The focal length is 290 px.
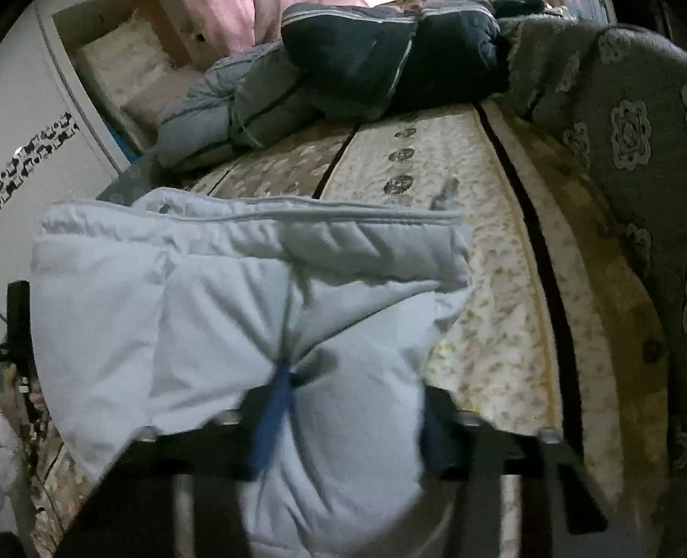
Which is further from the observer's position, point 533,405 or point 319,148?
point 319,148

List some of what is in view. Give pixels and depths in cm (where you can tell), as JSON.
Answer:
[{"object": "grey patterned blanket", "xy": [645, 171]}, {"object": "white cabinet", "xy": [31, 124]}, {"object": "bed", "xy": [426, 152], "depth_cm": 42.5}]

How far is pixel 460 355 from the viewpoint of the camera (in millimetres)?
196

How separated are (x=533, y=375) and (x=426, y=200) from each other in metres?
0.24

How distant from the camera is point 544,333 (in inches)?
6.92

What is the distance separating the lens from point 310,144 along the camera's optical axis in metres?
0.65

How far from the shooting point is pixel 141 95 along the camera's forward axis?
44.85 inches

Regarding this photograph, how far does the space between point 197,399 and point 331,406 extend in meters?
0.09

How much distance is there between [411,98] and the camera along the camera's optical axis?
0.56m

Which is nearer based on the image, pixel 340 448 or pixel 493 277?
pixel 340 448

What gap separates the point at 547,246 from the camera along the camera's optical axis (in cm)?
21.7

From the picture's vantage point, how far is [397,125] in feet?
1.86

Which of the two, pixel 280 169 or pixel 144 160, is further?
pixel 144 160

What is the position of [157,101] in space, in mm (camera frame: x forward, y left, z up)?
(1178, 1107, 1075)

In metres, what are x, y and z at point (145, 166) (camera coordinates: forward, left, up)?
(1.059, 0.959, 0.555)

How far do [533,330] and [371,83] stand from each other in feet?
2.00

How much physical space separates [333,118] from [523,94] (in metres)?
0.48

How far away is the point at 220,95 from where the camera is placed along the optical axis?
0.86 meters
